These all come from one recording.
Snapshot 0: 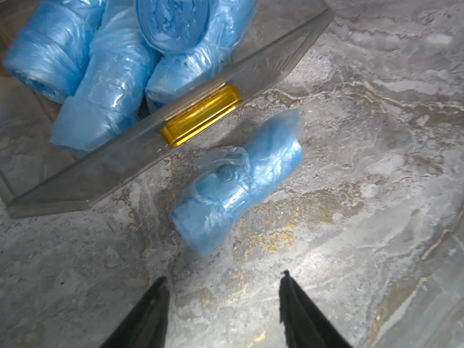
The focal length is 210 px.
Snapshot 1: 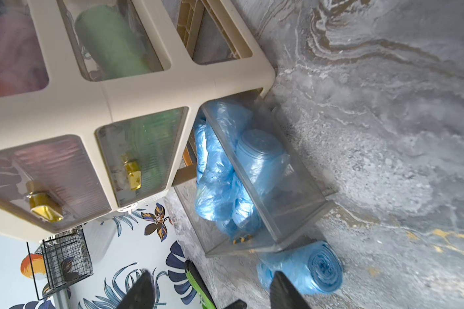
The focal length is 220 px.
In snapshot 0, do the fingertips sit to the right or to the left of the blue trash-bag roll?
Right.

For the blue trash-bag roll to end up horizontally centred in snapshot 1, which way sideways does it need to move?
Left.

